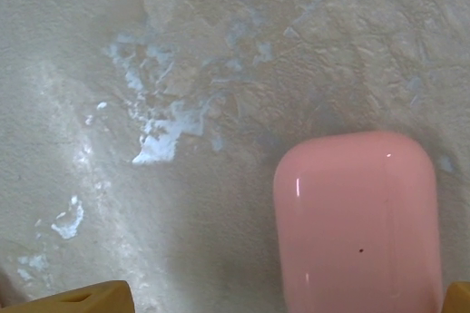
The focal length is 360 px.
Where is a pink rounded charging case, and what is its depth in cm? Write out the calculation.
Position in the image: (356, 205)
Edges: (280, 243), (438, 232)
Apparent size = √((438 − 280)² + (243 − 232)²) = 158 px
Actual size ≈ 4.3 cm
Distance = focal length × actual size / apparent size = 360 × 4.3 / 158 = 9.8 cm
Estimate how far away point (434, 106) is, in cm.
10.8
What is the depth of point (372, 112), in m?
0.110
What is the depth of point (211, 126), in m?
0.114
